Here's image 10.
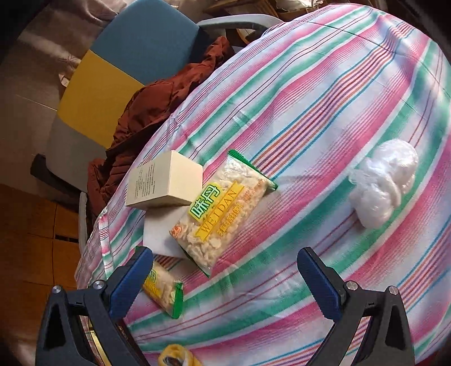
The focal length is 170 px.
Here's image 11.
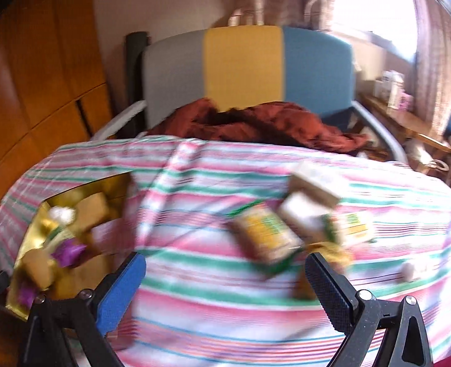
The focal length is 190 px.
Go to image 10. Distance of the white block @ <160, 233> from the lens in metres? 0.185m
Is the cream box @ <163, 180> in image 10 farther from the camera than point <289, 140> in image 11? no
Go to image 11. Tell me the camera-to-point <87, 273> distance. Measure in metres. 0.180m
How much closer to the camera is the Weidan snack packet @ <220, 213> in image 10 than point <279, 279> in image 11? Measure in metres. 0.066m
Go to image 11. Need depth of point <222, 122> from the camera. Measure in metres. 0.574m
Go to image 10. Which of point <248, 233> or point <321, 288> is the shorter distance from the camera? point <321, 288>
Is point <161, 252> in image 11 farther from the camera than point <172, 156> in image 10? yes
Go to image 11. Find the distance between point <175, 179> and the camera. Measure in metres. 0.375m
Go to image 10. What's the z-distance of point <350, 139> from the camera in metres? 0.119m
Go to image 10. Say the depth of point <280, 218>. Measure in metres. 0.144m
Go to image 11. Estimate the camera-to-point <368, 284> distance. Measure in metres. 0.182m
